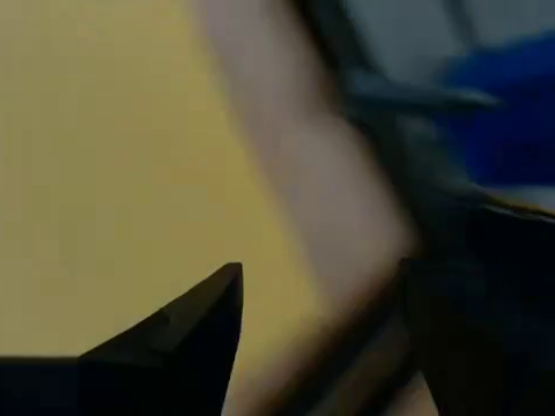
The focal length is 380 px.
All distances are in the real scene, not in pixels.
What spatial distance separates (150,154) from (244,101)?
0.174 ft

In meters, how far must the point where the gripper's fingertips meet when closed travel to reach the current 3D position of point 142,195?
0.101

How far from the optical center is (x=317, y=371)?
0.235 meters

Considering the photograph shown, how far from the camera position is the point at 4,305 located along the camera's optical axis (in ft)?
0.506

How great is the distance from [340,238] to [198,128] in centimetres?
10.8

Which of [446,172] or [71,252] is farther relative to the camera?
[446,172]

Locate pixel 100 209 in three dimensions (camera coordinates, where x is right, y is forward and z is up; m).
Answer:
(-0.078, 0.166, -0.001)

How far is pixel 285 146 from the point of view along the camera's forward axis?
20.2 cm

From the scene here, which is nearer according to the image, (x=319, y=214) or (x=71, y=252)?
(x=71, y=252)

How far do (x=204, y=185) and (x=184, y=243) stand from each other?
30mm

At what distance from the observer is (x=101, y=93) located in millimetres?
158

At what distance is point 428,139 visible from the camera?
237 millimetres

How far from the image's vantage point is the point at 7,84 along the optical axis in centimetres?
14.3

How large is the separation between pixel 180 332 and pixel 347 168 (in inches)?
6.96

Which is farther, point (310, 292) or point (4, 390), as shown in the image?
point (310, 292)

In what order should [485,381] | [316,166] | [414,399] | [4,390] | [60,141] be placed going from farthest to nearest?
[414,399] → [316,166] → [60,141] → [485,381] → [4,390]

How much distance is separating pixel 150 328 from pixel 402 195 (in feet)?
0.700

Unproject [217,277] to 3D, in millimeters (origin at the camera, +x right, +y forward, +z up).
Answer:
(-14, 87, -16)

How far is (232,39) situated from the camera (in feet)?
0.591

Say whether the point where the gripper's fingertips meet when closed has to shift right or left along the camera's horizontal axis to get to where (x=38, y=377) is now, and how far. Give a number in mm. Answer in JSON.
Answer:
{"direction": "left", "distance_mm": 33}

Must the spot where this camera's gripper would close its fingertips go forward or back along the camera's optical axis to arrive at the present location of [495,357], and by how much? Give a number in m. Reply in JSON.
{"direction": "back", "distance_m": 0.048}

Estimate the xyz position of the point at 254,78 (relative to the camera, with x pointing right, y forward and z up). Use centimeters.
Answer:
(-1.1, 18.8, 6.5)

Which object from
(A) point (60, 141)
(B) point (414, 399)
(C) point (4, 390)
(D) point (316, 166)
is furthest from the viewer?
(B) point (414, 399)

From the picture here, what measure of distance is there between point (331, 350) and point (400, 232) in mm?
90

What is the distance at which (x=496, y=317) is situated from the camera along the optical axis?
6.7 centimetres

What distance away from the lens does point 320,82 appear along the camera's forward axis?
8.09 inches

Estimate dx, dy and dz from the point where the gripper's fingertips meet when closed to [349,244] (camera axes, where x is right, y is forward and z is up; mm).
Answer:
(33, 125, -4)
